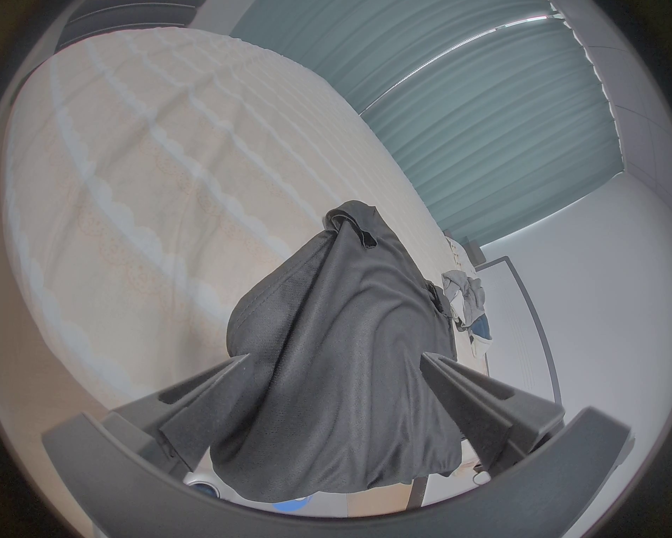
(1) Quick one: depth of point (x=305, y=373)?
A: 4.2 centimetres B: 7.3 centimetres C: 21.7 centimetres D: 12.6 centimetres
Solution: D: 12.6 centimetres
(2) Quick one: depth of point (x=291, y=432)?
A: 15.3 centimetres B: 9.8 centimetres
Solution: B: 9.8 centimetres
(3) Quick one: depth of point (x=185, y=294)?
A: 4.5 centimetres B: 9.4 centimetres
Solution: B: 9.4 centimetres
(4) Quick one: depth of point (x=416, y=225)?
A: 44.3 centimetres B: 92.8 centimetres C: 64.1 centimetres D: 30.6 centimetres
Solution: C: 64.1 centimetres
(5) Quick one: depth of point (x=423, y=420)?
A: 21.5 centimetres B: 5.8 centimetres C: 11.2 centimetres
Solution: A: 21.5 centimetres
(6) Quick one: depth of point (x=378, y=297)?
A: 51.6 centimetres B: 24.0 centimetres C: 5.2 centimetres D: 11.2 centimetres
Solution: B: 24.0 centimetres
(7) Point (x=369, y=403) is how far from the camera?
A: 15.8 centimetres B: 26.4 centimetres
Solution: A: 15.8 centimetres
